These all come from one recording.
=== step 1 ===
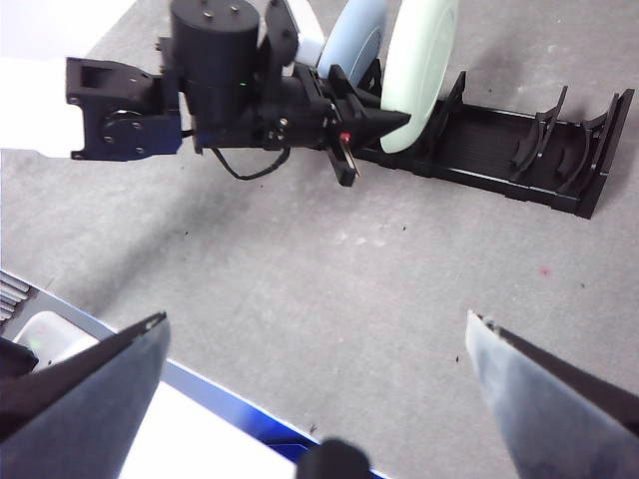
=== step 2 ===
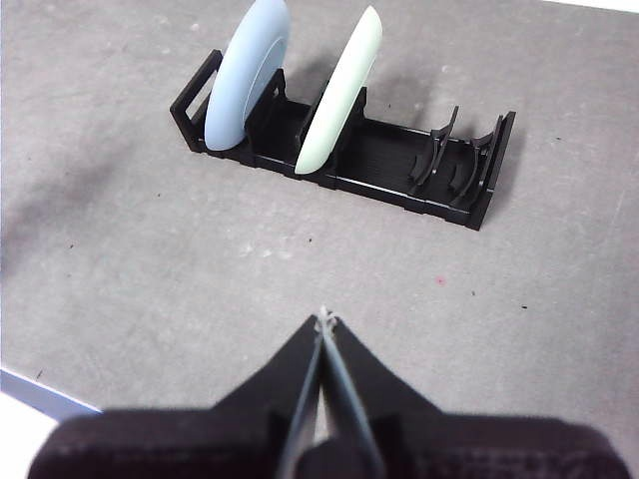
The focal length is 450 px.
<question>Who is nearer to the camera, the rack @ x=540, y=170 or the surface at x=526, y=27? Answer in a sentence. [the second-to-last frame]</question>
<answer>Measured from the camera, the closer of the rack @ x=540, y=170 and the surface at x=526, y=27 is the rack @ x=540, y=170.</answer>
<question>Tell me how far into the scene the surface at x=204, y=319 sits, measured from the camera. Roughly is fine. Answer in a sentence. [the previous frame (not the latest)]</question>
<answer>From the look of it, the surface at x=204, y=319 is 551 mm from the camera.</answer>
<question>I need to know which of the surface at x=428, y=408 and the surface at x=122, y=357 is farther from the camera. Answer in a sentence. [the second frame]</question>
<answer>Out of the surface at x=428, y=408 and the surface at x=122, y=357, the one further from the camera is the surface at x=122, y=357.</answer>
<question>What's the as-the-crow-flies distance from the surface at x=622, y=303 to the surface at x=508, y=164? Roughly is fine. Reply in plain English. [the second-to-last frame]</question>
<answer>Straight-line distance, the surface at x=622, y=303 to the surface at x=508, y=164: 197 mm.</answer>
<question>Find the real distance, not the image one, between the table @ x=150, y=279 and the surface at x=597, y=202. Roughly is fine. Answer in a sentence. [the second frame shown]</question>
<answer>The estimated distance from the surface at x=597, y=202 to the table @ x=150, y=279 is 539 mm.</answer>
